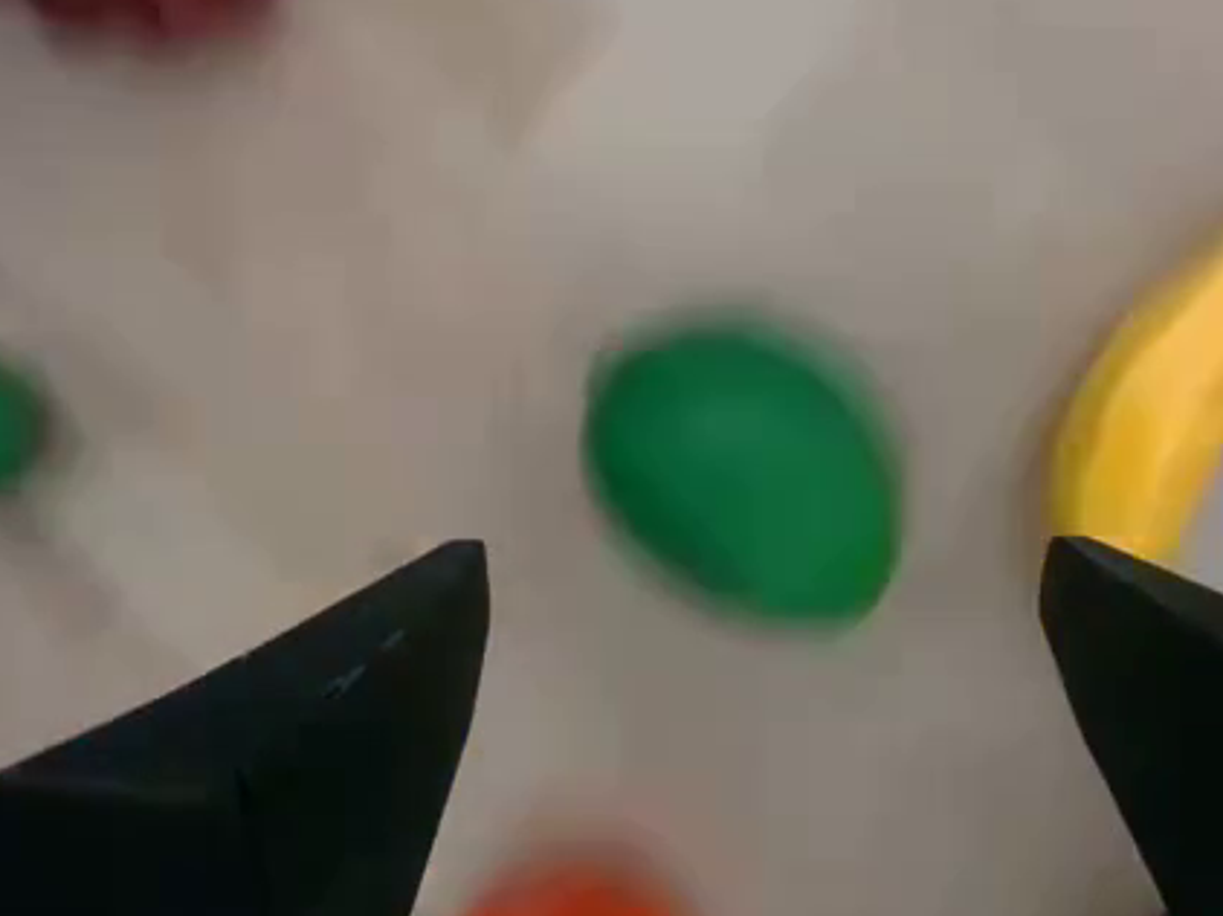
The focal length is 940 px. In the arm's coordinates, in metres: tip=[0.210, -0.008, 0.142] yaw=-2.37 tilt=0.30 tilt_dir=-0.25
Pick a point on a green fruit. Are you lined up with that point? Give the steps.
Green fruit: pixel (737, 447)
Spot straight below the gripper: (791, 460)
Gap right in the picture ≈ -0.011 m
Gap up in the picture ≈ 0.003 m
Picture right, in the arm's axes = (cos(yaw), sin(yaw)) = (cos(-2.37), sin(-2.37)) = (-0.717, -0.697)
Picture up, in the arm's axes = (-sin(yaw), cos(yaw)) = (0.697, -0.717)
Move = gap right × picture right + gap up × picture up = -0.011 × (-0.717, -0.697) + 0.003 × (0.697, -0.717) = (0.010, 0.006) m
Goal = tip + move = (0.210, -0.008) + (0.010, 0.006) = (0.220, -0.002) m
Distance to move = √(0.010² + 0.006²) = 0.012 m
Lined up (within 0.02 m)? 0.012 < 0.02, so yes
